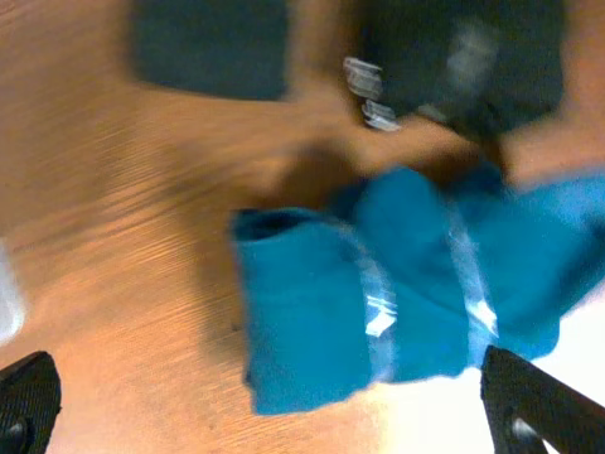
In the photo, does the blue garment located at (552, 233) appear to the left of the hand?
No
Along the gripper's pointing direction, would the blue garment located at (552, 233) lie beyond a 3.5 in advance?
Yes
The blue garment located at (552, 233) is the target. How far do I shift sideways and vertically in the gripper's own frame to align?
6.6 in to the right and 1.1 in down
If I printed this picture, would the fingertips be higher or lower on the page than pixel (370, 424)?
Higher
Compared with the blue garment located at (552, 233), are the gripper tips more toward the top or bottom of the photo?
Bottom
